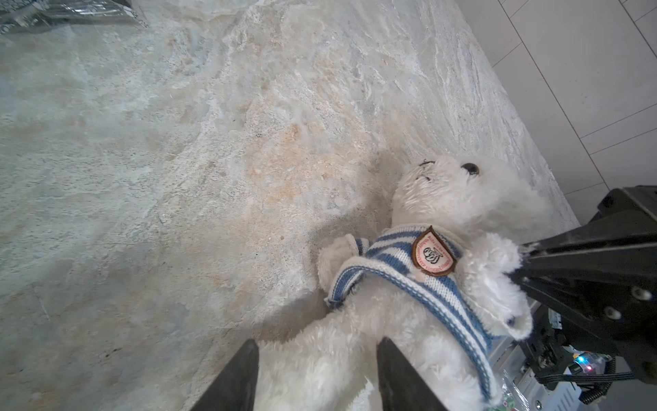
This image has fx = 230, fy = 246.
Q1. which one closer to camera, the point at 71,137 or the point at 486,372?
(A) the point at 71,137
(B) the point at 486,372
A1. (B)

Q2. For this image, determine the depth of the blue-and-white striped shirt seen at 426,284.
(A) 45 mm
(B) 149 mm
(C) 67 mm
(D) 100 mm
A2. (B)

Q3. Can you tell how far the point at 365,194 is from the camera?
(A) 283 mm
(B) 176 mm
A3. (A)

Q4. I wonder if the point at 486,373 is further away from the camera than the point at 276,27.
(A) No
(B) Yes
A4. (A)

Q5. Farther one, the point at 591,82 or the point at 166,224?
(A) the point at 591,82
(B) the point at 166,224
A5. (A)

